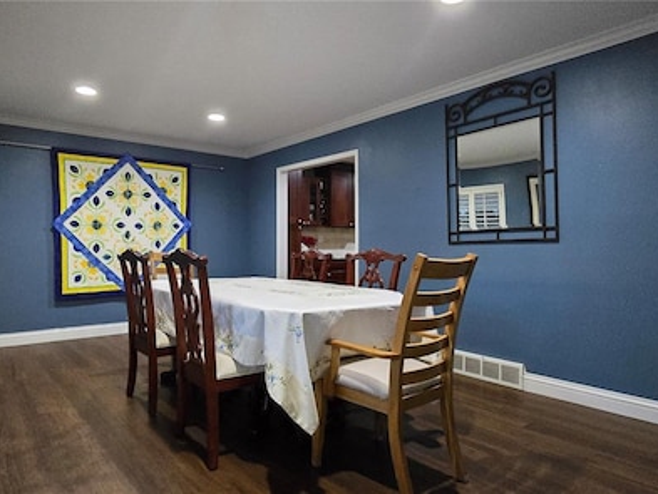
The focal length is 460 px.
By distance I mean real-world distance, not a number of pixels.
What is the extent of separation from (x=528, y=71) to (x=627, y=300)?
1598 mm

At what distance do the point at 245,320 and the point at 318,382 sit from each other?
0.41m

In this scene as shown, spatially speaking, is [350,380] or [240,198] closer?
[350,380]

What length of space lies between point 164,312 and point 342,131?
2.68 m

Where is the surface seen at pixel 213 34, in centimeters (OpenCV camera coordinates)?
(-69, -126, 266)

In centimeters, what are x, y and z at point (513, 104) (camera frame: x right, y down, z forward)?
(126, -98, 322)

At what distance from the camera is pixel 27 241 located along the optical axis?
4.32 meters

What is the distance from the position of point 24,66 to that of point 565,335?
4029 millimetres

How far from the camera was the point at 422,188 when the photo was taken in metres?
3.78

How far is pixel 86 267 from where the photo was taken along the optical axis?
182 inches

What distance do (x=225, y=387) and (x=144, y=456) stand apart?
51cm

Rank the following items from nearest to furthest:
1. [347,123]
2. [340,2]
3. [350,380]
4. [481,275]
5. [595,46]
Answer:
[350,380] → [340,2] → [595,46] → [481,275] → [347,123]

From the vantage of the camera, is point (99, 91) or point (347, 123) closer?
point (99, 91)

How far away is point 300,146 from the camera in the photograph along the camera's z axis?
508 cm

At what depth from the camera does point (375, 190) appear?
419cm

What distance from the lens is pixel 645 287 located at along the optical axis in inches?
105

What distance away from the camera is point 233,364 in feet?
6.67

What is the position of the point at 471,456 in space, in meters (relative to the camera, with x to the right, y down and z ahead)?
(0.64, 0.96, 2.12)

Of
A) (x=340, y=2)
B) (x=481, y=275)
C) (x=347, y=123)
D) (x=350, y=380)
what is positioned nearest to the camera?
(x=350, y=380)

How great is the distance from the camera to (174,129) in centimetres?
474

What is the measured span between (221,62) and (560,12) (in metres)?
2.04

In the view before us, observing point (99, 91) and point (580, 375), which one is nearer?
point (580, 375)

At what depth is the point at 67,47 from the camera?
9.10 ft
